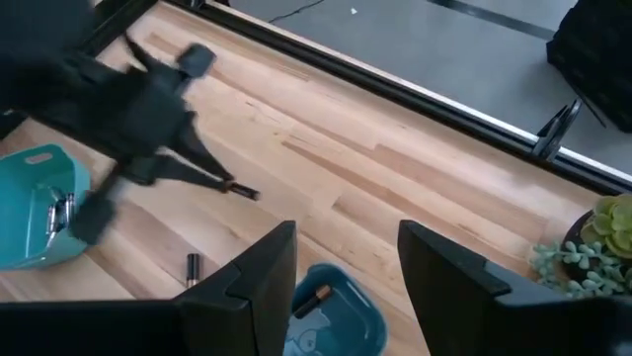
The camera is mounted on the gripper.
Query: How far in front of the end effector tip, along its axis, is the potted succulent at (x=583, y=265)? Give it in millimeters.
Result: approx. 159 mm
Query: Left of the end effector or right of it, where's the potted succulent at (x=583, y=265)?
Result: right
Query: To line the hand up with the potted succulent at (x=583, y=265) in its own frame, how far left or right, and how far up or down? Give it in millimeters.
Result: 238 mm to the right / 128 mm down
